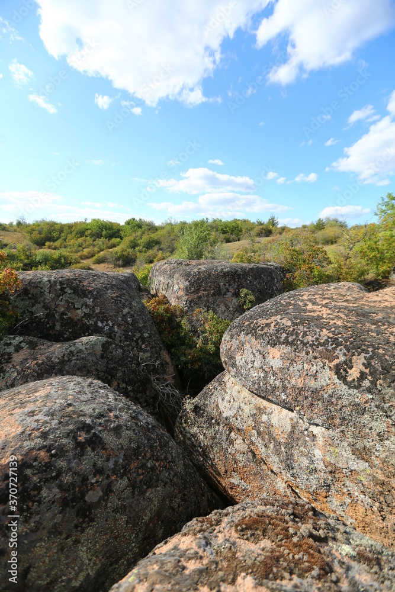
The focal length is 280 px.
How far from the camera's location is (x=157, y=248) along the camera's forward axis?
99.6 ft

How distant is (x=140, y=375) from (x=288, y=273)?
7635mm

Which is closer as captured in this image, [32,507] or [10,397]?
[32,507]

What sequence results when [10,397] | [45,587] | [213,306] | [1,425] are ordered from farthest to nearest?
[213,306] → [10,397] → [1,425] → [45,587]

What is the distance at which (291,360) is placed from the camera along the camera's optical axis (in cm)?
355

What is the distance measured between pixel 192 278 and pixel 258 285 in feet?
6.73

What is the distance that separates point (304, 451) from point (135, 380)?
3222mm

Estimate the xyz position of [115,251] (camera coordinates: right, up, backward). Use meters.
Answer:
(-8.47, 4.63, -29.11)

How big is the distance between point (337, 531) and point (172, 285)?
6.86 m

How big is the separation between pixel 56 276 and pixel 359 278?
11.6m

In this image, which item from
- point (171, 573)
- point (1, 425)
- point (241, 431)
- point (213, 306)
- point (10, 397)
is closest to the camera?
point (171, 573)

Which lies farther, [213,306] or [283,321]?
[213,306]

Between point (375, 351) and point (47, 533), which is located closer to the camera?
point (47, 533)

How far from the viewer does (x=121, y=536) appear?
2787 mm

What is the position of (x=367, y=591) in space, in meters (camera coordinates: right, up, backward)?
(1.11, -1.93, -1.84)

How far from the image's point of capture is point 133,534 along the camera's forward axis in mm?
2871

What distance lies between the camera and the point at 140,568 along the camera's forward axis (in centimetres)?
204

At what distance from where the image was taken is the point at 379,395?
9.45ft

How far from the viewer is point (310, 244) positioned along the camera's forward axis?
1253 cm

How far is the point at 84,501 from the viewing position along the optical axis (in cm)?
266

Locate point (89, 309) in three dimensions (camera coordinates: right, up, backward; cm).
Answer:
(-228, -28, -592)

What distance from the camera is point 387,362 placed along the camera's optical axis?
117 inches

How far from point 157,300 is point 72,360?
12.1 ft
